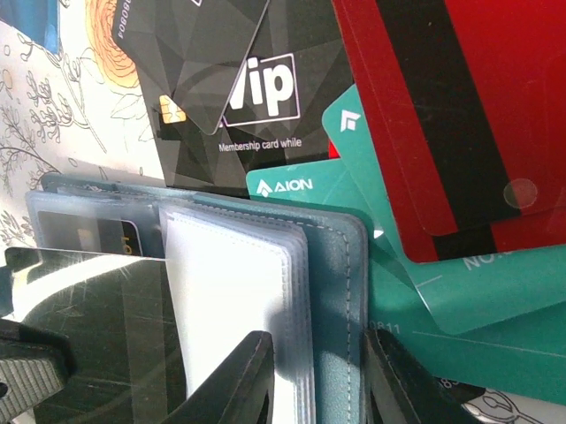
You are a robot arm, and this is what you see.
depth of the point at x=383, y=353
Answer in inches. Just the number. 3
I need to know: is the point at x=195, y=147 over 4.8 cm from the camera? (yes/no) yes
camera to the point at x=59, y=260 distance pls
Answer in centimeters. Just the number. 13
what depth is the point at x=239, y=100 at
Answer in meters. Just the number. 0.10
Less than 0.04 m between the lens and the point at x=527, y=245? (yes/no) no
